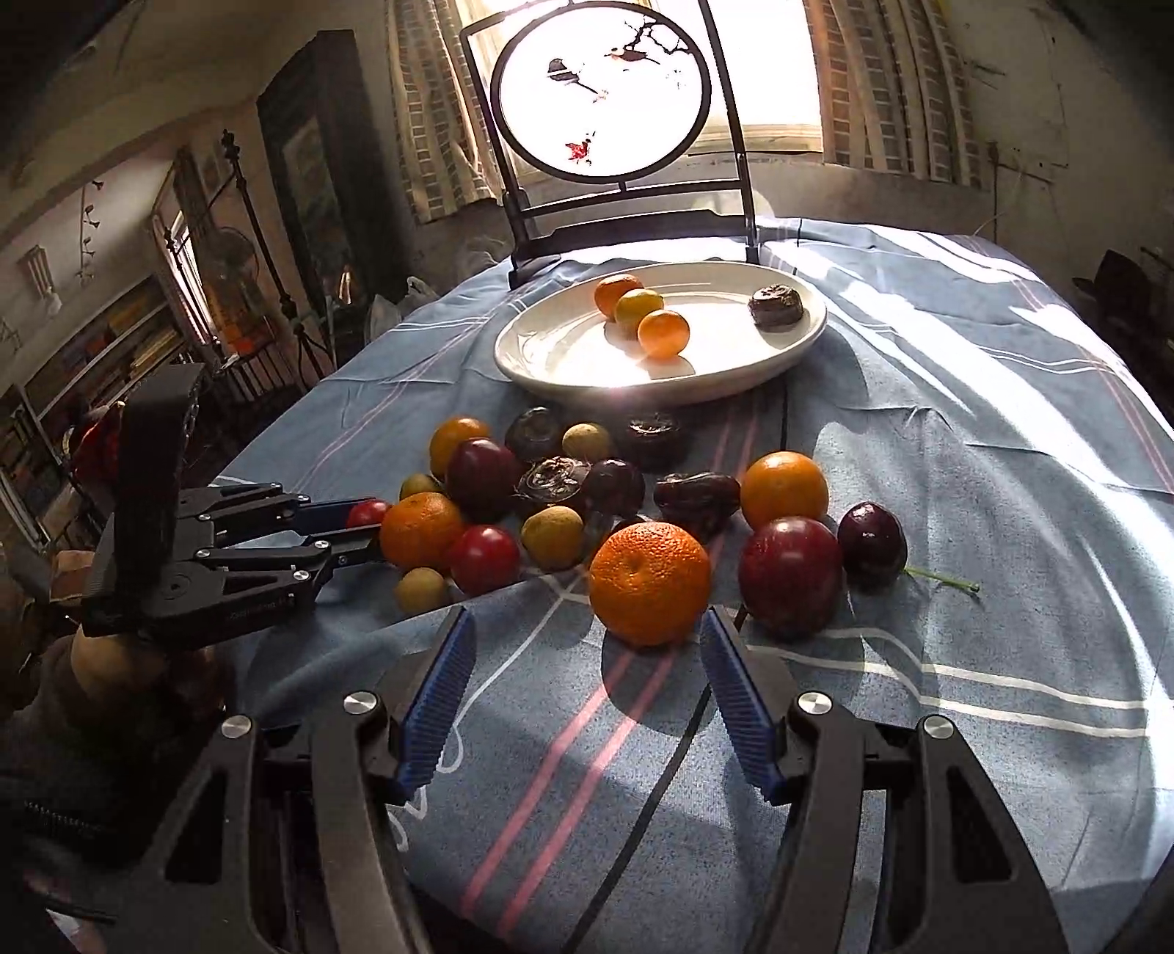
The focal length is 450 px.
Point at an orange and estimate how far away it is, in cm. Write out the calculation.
Position in the image: (650, 584)
Edges: (649, 521), (649, 647)
Size in the image = 647 - 521 = 126 px
Physical size ~ 4.4 cm
Distance = focal length * physical size / size in the image = 450 * 4.4 / 126 = 15.7 cm
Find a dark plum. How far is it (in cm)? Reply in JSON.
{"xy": [791, 574], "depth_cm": 13.4}
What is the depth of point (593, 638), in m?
0.167
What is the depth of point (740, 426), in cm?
24.6
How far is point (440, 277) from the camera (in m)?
1.483
